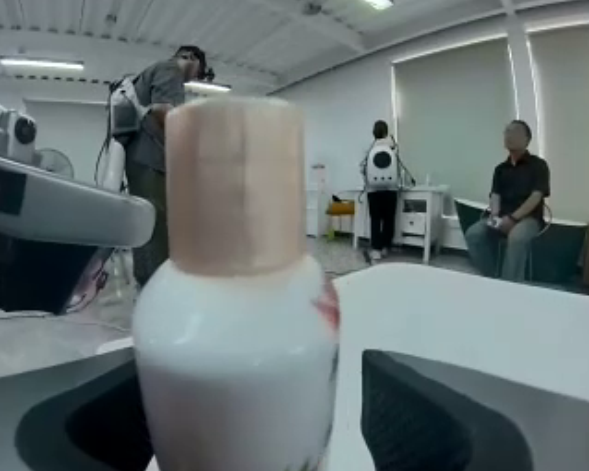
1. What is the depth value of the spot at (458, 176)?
3.461 meters or so.
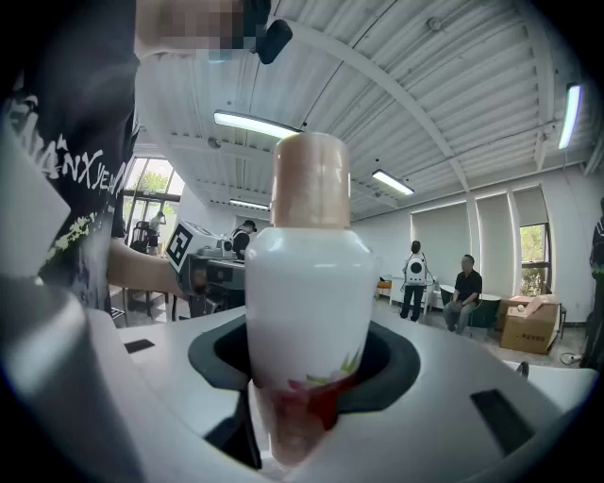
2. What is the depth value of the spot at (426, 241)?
3.362 meters or so.
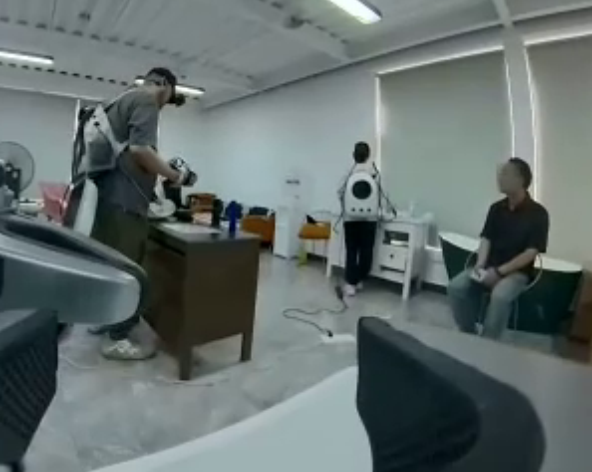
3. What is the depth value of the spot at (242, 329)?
1.871 meters or so.
